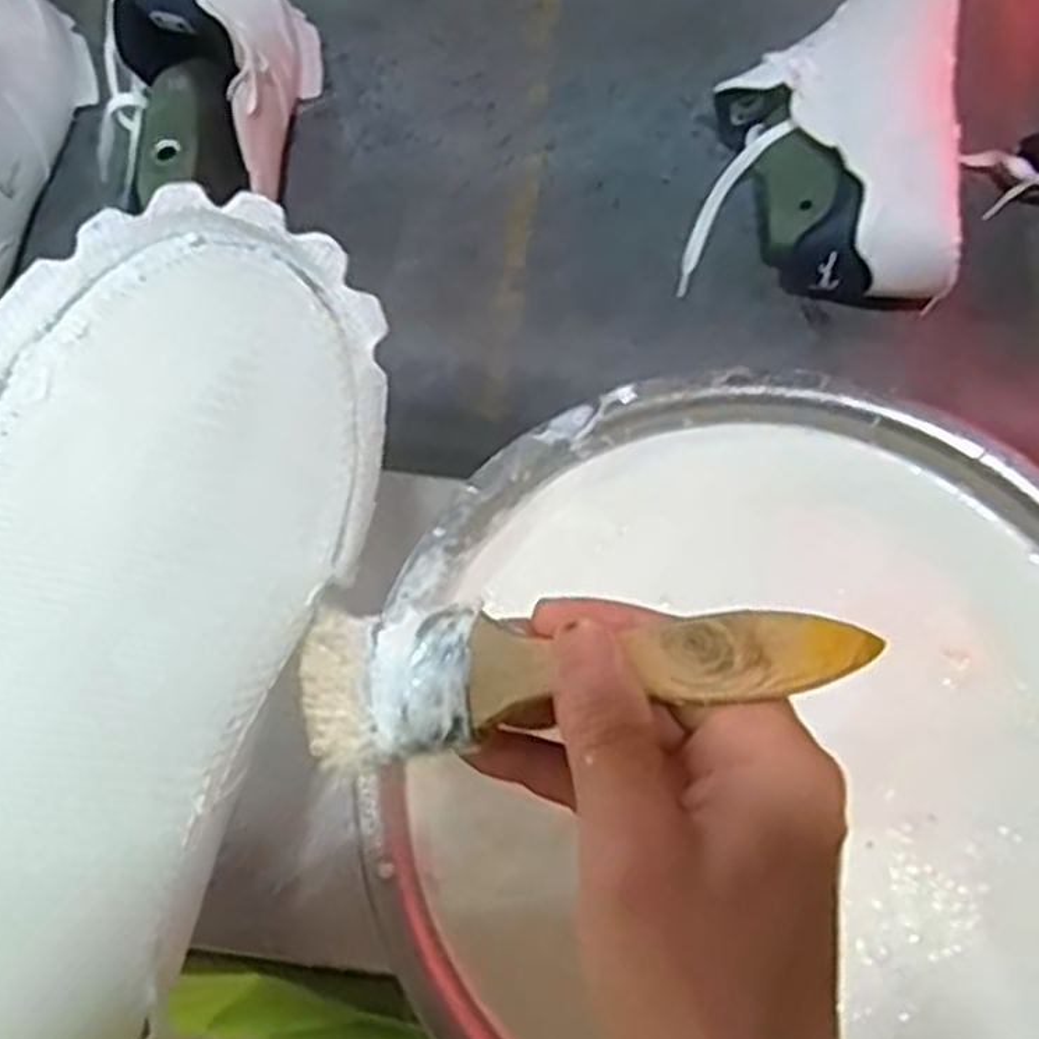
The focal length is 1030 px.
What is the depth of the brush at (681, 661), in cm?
25.2
